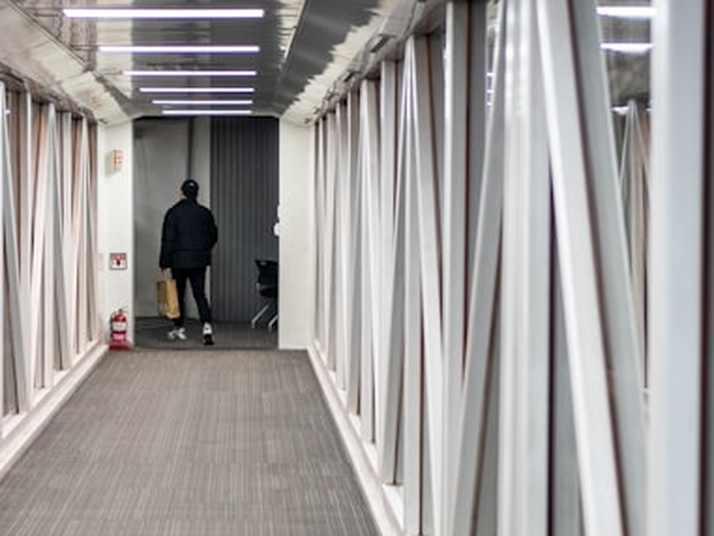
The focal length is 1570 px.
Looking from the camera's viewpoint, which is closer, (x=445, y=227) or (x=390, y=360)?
(x=445, y=227)

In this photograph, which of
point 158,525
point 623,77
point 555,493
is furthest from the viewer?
point 158,525

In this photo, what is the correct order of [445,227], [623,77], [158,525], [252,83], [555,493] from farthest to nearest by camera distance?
[252,83]
[158,525]
[445,227]
[555,493]
[623,77]

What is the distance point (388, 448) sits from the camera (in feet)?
25.1

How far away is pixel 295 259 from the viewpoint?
15257mm

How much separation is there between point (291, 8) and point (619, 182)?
411cm

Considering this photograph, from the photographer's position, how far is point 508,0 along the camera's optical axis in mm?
4113

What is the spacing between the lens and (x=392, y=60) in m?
7.71

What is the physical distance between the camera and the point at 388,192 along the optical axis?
25.3 ft

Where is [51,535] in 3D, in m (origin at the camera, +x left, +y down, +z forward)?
(1.42, 1.25, 7.20)

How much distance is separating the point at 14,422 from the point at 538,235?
6454 mm

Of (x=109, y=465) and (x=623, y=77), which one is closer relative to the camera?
(x=623, y=77)

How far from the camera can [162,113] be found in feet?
51.4

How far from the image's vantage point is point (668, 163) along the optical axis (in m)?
2.69

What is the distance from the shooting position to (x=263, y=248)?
19849mm

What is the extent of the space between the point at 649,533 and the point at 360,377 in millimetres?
6568

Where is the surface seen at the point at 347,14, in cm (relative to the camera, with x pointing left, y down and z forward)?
(4, -105, 655)

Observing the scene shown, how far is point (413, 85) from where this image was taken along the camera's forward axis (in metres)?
6.56

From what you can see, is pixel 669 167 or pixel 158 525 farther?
pixel 158 525

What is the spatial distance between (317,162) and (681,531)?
11.5 m

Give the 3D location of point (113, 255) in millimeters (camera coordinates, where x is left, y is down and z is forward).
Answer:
(2505, -126, 15971)

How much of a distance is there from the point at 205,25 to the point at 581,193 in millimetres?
4829

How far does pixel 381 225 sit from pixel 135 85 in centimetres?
454
